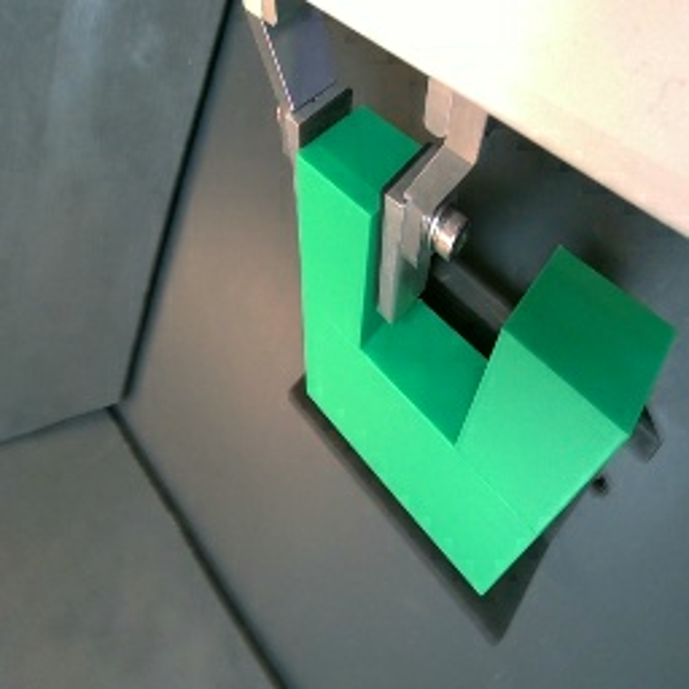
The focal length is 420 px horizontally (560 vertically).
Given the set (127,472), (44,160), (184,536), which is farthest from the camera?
(127,472)

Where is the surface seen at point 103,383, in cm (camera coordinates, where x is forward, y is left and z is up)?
(32.6, 18.2, -2.3)

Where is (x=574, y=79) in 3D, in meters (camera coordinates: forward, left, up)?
(0.062, -0.035, 0.030)

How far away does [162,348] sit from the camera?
0.31m

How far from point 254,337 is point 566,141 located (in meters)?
0.22

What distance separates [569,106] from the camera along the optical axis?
64mm

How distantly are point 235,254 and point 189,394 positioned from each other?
0.289 ft

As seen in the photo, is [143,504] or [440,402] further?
[143,504]

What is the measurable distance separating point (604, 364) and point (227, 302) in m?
0.23

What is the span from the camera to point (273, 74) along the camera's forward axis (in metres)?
0.12

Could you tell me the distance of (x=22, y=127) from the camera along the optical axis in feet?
0.85

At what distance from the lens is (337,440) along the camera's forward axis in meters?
0.20

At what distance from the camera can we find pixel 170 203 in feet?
0.97

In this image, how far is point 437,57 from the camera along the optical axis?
0.250 ft

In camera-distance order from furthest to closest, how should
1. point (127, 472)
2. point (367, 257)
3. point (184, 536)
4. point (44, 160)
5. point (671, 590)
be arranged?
point (127, 472), point (184, 536), point (44, 160), point (671, 590), point (367, 257)

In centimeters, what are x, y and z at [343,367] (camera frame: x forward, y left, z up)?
(15.9, -0.2, -0.7)

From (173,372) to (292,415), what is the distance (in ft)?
0.36

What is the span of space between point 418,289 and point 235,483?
7.62 inches

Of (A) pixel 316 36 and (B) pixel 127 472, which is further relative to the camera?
(B) pixel 127 472

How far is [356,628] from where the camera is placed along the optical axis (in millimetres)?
243

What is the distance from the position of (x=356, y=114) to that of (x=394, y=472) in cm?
10.0

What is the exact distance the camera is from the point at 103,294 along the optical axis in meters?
0.30
